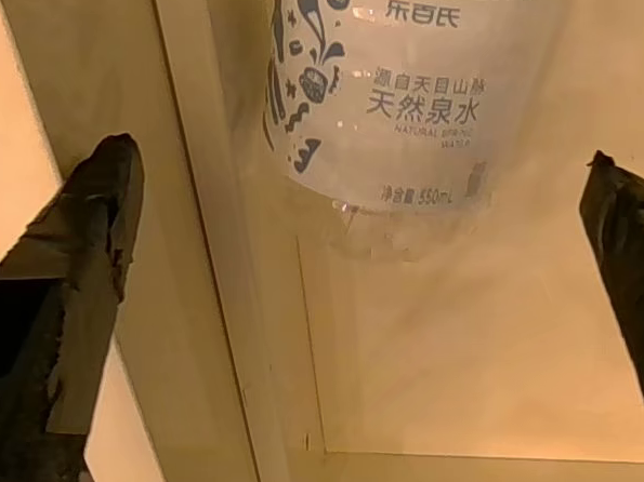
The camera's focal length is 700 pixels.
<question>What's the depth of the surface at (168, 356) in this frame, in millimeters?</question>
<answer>164 mm</answer>
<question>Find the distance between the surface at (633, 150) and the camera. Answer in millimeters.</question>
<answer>265 mm</answer>
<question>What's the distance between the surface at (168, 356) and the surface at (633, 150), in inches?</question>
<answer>7.6 in</answer>
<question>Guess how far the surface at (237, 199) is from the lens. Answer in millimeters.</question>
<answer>195 mm</answer>
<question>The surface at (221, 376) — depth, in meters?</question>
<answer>0.212 m</answer>
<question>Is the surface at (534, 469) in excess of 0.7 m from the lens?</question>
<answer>Nope</answer>
